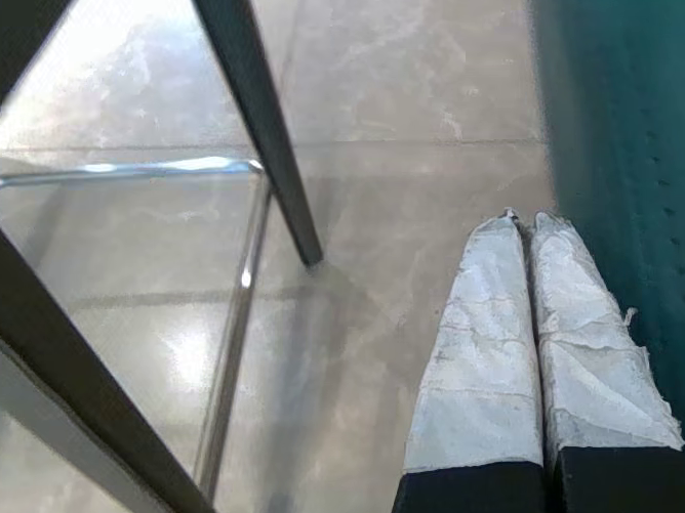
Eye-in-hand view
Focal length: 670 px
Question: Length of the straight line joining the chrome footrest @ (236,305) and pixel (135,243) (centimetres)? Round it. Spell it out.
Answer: twenty centimetres

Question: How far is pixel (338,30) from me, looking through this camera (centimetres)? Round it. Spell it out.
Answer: one hundred twenty-seven centimetres

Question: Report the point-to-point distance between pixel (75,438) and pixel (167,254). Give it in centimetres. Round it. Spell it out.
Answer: sixty centimetres

